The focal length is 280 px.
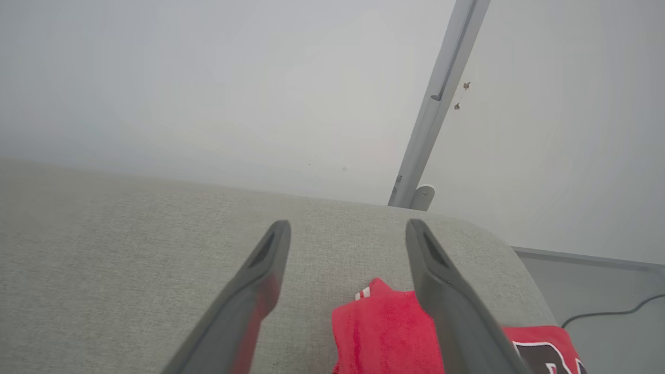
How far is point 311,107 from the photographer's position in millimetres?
474

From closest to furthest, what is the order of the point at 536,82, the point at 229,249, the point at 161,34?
the point at 229,249 < the point at 161,34 < the point at 536,82

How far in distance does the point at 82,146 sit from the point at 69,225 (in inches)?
10.67

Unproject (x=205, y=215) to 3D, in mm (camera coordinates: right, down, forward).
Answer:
(-150, 35, 344)

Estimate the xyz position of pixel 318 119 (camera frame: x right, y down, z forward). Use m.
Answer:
(-0.024, -0.117, 0.488)

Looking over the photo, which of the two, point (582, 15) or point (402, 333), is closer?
point (402, 333)

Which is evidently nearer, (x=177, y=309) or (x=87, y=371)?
(x=87, y=371)

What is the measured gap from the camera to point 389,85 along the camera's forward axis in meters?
0.459

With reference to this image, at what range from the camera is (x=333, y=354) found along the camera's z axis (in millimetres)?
239

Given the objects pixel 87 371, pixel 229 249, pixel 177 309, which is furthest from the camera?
pixel 229 249

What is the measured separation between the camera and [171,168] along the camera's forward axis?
1.743 feet

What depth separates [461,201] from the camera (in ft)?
2.243

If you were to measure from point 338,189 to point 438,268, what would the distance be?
50.5 cm

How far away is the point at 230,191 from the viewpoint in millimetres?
390

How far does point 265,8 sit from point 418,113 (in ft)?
1.011

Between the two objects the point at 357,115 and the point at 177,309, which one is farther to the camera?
the point at 357,115

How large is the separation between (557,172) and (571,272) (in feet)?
1.021

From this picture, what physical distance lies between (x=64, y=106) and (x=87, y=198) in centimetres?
22.8

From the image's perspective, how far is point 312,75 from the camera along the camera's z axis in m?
0.443

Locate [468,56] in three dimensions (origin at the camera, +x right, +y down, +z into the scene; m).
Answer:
(0.230, -0.219, 0.461)

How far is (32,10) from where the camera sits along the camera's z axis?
363 mm

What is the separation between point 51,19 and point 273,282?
535 millimetres

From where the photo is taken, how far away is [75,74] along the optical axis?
421mm
